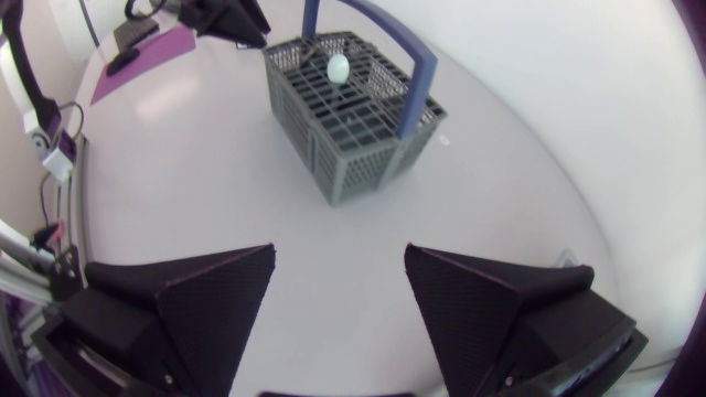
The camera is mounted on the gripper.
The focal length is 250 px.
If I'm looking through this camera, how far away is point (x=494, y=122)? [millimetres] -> 454
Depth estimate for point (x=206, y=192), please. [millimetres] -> 315
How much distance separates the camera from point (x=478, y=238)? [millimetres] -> 322
